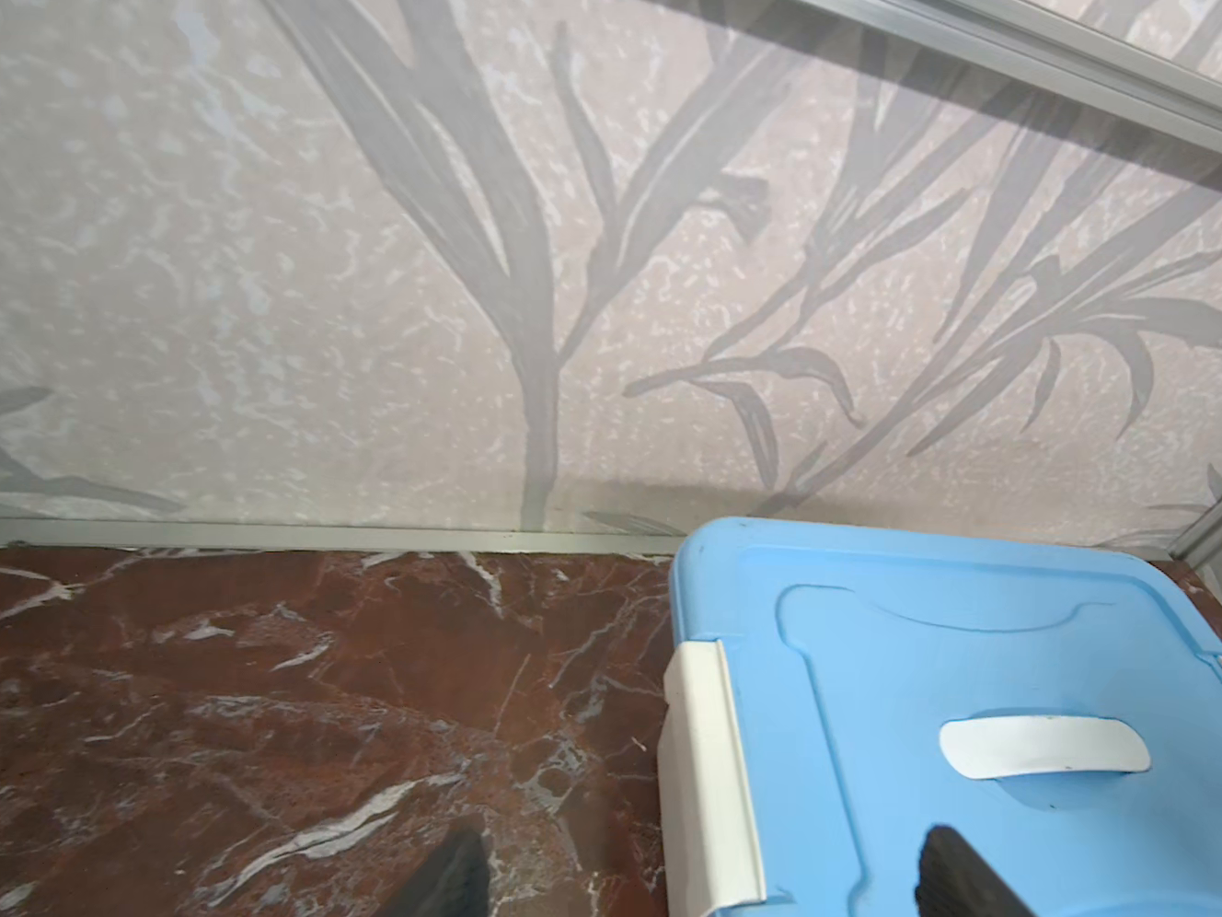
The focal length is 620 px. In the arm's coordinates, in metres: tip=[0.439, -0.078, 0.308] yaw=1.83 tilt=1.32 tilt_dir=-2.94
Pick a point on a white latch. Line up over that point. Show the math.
White latch: at (713, 774)
Going straight down, the gripper lands: below the image
Offset right in the image ≈ 0.035 m
Offset up in the image ≈ 0.076 m
Image right, in the arm's axes = (cos(yaw), sin(yaw)) = (cos(1.83), sin(1.83)) = (-0.256, 0.967)
Image up, in the arm's axes = (-sin(yaw), cos(yaw)) = (-0.967, -0.256)
Move = offset right × image right + offset up × image up = 0.035 × (-0.256, 0.967) + 0.076 × (-0.967, -0.256) = (-0.082, 0.014) m
New position = tip + move = (0.439, -0.078) + (-0.082, 0.014) = (0.357, -0.064) m
Length of the move = √((-0.082)² + 0.014²) = 0.083 m
Lined up before the move (within 0.02 m)? 0.083 ≥ 0.02, so no
